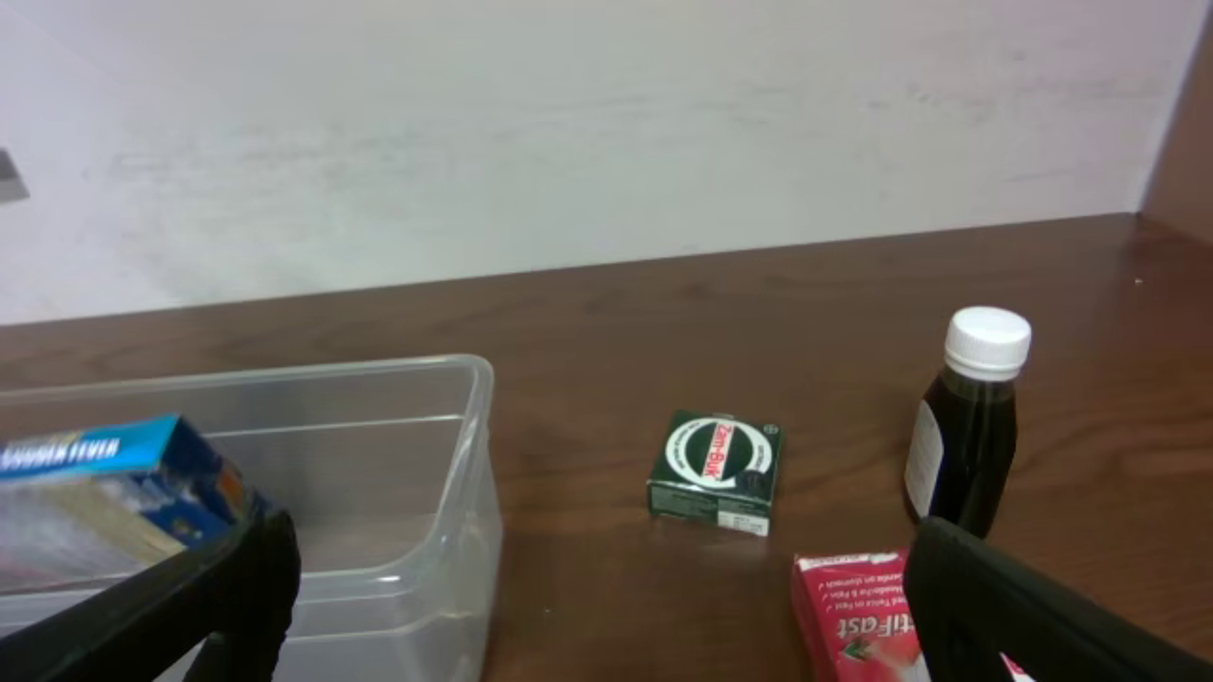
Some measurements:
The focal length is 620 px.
Q1. How broad is the small green box?
a) 3.0 centimetres
b) 5.9 centimetres
A1. b

